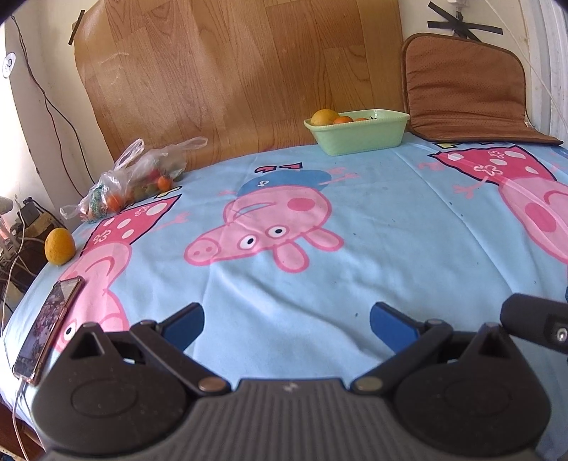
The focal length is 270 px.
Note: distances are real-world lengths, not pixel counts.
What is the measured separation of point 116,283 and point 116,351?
22.2 cm

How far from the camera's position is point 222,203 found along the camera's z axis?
1.103ft

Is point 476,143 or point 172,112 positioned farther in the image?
point 172,112

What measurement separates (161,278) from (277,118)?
43.0 centimetres

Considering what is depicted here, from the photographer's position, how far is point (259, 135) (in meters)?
0.54

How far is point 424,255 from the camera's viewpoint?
18.7 centimetres

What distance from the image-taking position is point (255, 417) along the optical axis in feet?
0.16

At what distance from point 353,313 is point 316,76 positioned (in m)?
0.49

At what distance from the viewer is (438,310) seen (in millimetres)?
147

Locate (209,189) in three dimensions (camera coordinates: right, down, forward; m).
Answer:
(-0.126, -0.085, 0.393)

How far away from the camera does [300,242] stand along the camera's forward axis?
233 mm

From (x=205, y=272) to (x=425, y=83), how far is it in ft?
1.81

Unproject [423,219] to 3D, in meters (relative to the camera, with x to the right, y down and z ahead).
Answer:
(0.121, -0.022, 0.220)

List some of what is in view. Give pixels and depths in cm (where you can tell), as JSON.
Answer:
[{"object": "green basin", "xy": [359, 133], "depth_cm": 37.1}, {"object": "phone", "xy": [48, 328]}]

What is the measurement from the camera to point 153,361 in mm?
68

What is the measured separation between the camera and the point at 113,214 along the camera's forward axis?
1.421 feet

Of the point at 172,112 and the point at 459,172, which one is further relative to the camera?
the point at 172,112

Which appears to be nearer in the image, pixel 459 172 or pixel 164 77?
pixel 459 172
